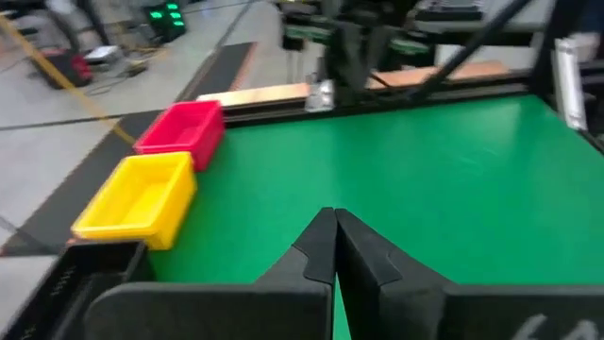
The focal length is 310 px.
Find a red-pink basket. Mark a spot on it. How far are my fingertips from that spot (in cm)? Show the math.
Where the fingertips would meet: at (332, 226), depth ≈ 11.0 cm
Red-pink basket: at (187, 127), depth ≈ 65.5 cm
Ahead = object depth - fingertip depth = 65.5 - 11.0 = 54.5 cm
Right of the fingertips ≈ -26.2 cm
Down from the fingertips ≈ -11.5 cm
Straight-line distance = √(ahead² + right² + down²) = √(54.5² + (-26.2)² + (-11.5)²) = 61.6 cm
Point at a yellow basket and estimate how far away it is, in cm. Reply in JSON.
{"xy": [137, 207], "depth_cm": 49.7}
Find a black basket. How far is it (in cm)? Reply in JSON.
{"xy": [95, 265], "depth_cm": 40.3}
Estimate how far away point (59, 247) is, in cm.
158.3
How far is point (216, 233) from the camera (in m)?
0.447
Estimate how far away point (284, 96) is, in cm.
72.6
